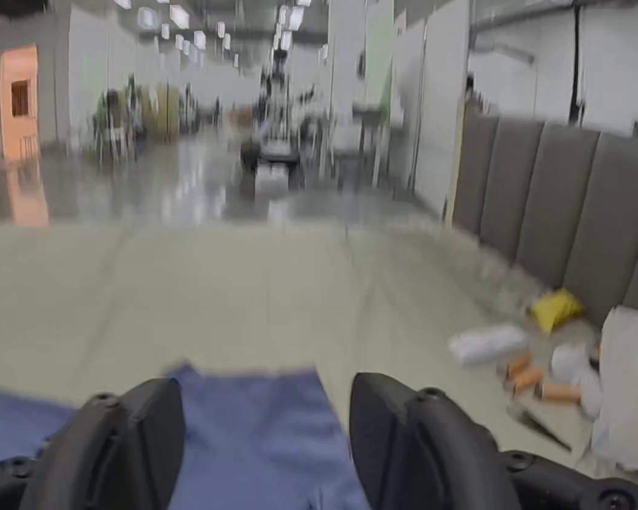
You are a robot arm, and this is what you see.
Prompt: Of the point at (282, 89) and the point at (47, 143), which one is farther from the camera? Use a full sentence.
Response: Of the point at (47, 143) and the point at (282, 89), the more distant from the viewpoint is the point at (47, 143).

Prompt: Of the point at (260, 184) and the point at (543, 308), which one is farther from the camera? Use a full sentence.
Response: Of the point at (543, 308) and the point at (260, 184), the more distant from the viewpoint is the point at (260, 184).

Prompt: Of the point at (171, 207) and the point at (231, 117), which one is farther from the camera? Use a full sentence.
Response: Of the point at (231, 117) and the point at (171, 207), the more distant from the viewpoint is the point at (231, 117).

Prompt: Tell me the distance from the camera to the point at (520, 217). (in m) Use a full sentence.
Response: Measured from the camera, the point at (520, 217) is 0.74 m away.

